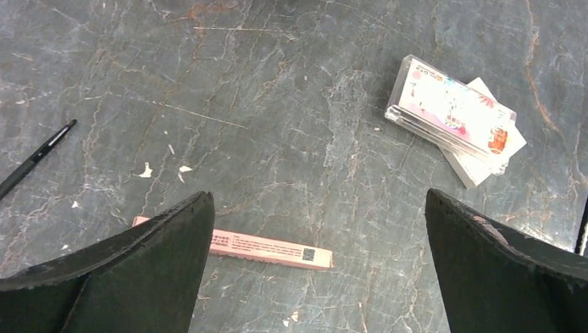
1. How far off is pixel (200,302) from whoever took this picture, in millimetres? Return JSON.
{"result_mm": 248}
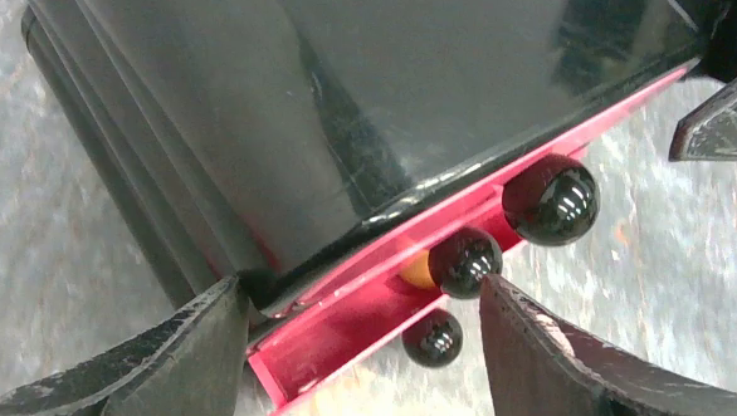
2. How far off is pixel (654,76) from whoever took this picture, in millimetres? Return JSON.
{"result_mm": 177}
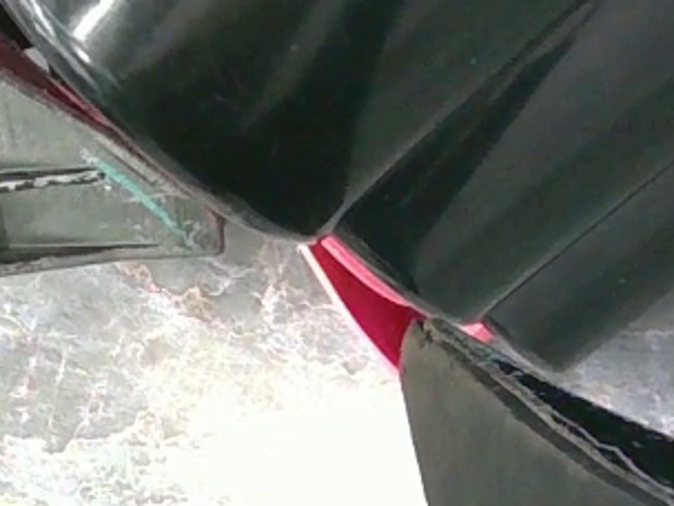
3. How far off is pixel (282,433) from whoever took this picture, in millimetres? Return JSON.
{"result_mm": 282}
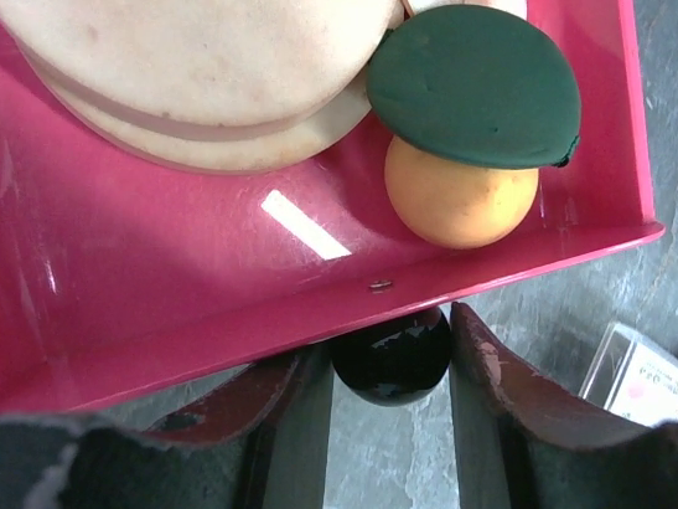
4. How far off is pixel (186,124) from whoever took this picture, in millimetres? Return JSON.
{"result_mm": 110}
